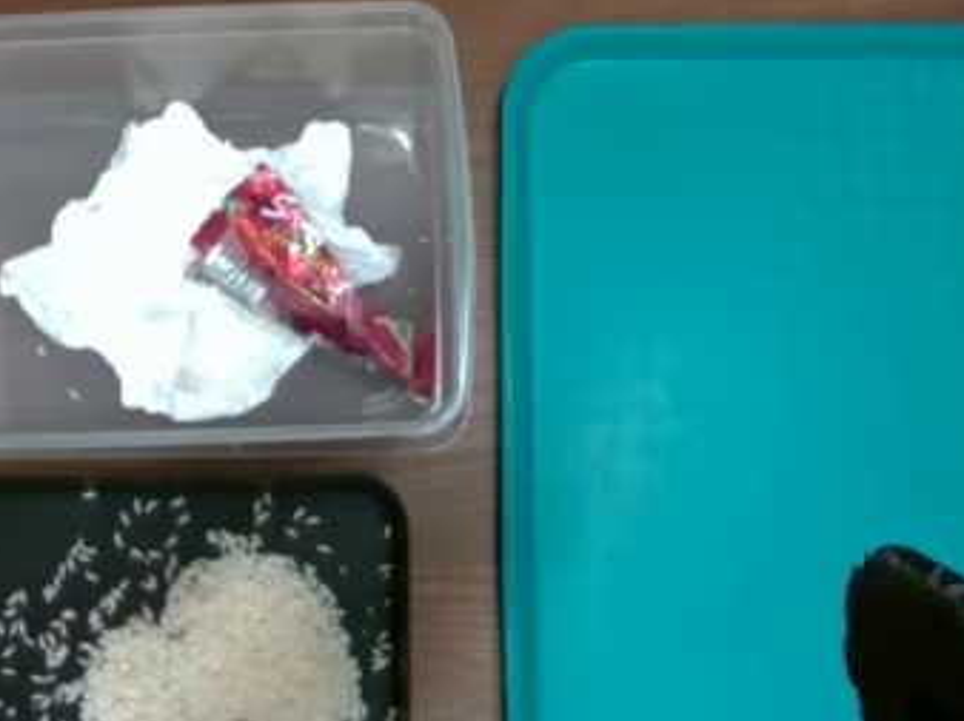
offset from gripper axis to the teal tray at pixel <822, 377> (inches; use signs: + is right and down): 8.0, 7.2
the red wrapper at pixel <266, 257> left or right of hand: left
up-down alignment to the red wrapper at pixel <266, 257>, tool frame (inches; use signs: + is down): 4.6
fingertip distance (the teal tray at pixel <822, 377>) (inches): 16.4
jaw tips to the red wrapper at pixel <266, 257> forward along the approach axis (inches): 12.3
